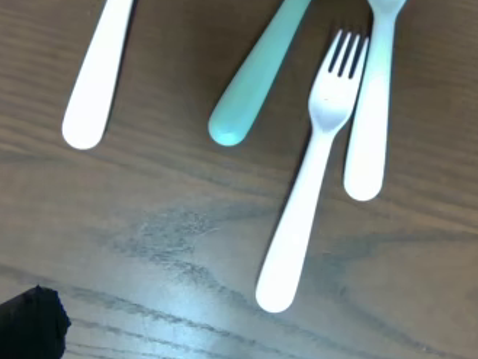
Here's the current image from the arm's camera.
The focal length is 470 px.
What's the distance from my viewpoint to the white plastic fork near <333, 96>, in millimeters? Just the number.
266
